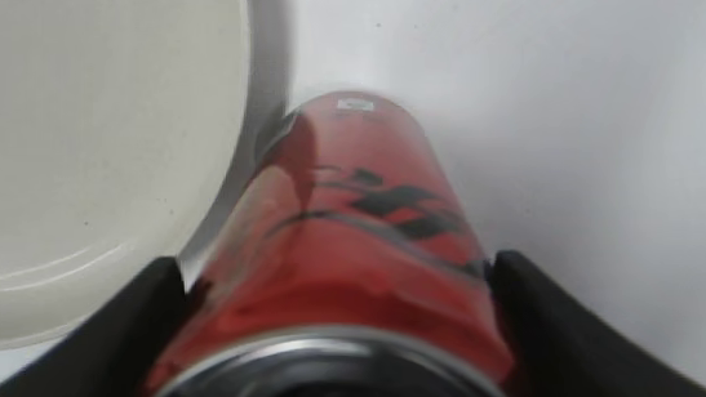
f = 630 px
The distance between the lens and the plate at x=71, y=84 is 8 inches.
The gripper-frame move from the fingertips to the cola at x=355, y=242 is 0 inches to the right, 1 inch up and 1 inch back.
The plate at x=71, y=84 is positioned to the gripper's left.
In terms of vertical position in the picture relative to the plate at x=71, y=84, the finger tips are further down.
